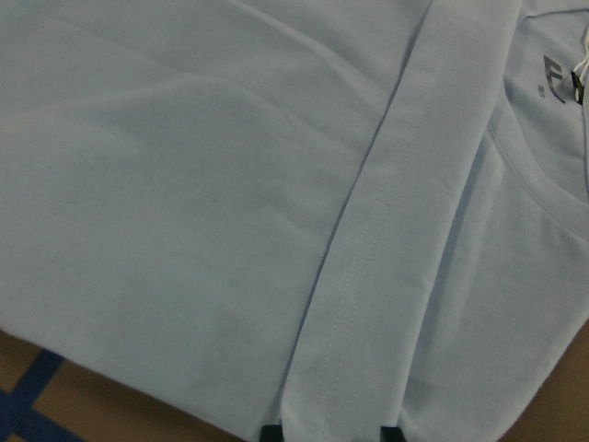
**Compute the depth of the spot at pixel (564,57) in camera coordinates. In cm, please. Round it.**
It's roughly 26 cm from the lens.

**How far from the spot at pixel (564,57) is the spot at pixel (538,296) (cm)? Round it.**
16 cm or so.

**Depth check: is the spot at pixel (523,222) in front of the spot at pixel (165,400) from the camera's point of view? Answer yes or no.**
no

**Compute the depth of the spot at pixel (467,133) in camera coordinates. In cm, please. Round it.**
Somewhere near 23 cm.

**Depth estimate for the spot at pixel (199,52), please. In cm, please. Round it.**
I'd estimate 23 cm.

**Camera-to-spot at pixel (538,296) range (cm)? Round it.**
Somewhere near 20 cm.

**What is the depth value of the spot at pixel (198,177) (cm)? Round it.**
It's roughly 20 cm from the lens.

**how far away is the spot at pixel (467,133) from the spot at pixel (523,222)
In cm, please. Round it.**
Looks like 6 cm.

